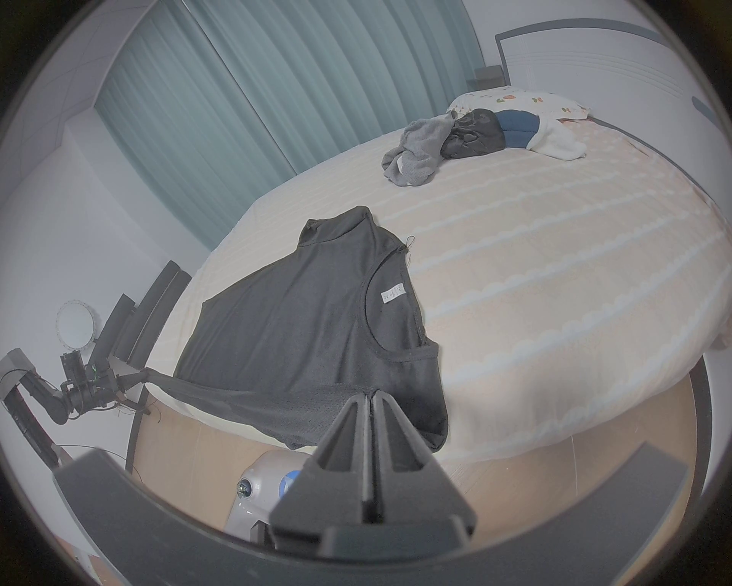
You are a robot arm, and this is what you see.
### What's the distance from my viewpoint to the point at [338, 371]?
It's roughly 8.5 in from the lens.

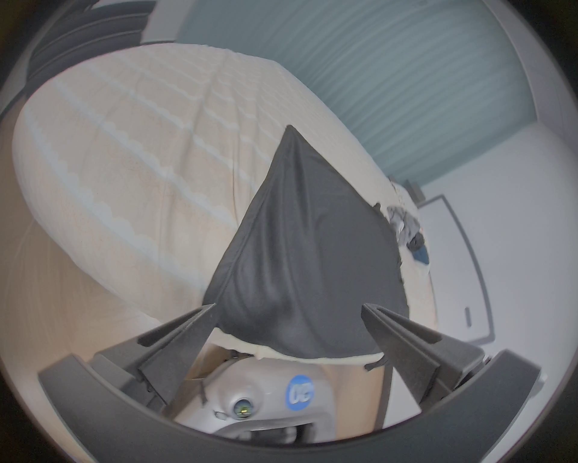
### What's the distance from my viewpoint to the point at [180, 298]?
It's roughly 4.6 in from the lens.

